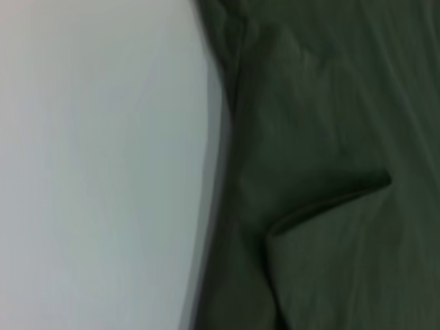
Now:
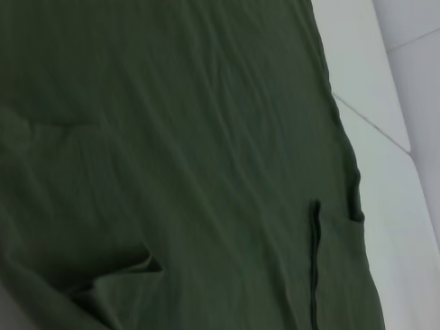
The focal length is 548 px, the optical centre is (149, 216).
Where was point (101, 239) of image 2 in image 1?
[345, 168]
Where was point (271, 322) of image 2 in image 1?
out of view
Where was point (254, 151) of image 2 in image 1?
out of view
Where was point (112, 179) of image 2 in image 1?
[356, 115]
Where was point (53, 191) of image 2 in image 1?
[311, 115]
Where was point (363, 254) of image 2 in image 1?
out of view
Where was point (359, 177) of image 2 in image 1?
out of view
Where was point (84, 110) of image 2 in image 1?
[336, 47]
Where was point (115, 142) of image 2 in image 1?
[360, 82]
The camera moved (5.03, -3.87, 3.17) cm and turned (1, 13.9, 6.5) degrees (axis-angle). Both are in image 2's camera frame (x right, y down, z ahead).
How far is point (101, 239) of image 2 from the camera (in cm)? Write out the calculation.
In image 1: (345, 168)
Lens distortion: small
Without the rotation = (345, 168) rotated by (-1, -13.9, -6.5) degrees = (199, 167)
Shift in x = 199 - 101 = 98 px
Pixels from centre = 199 - 149 = 50 px
Depth = (focal length · move right - pixels from centre · move ahead) / shift = (548 · 5.03 - 50 · 3.17) / 98 = (2756.44 - 158.5) / 98 = 2597.94 / 98 = 26.5 cm
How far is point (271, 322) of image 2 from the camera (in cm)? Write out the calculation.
In image 1: out of view, so can't triangulate
Depth ≈ 38.4 cm
